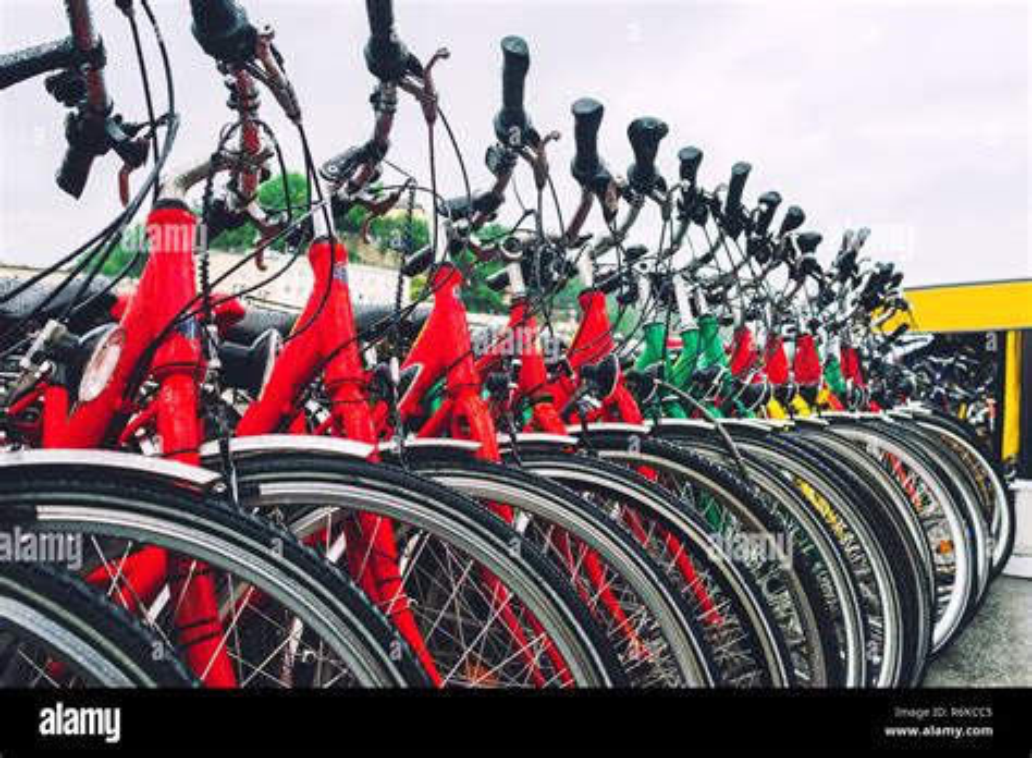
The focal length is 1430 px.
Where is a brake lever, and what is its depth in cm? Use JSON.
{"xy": [277, 75], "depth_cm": 122.5}
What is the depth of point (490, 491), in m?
1.329
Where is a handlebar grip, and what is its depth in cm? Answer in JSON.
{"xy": [512, 94], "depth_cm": 145.9}
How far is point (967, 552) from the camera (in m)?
2.140
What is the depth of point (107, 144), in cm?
122.5
